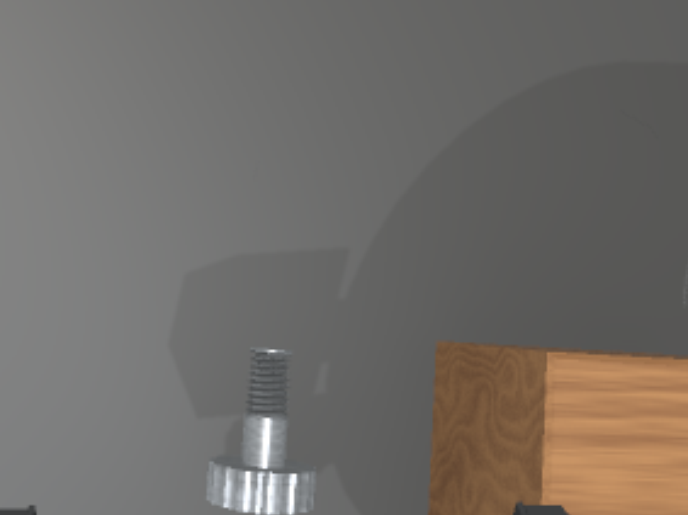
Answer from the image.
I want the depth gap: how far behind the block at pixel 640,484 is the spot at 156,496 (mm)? Estimated 25 millimetres.
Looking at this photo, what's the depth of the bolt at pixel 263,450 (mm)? The bolt at pixel 263,450 sits about 159 millimetres away.
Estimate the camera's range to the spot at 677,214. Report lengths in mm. 198 millimetres, roughly.
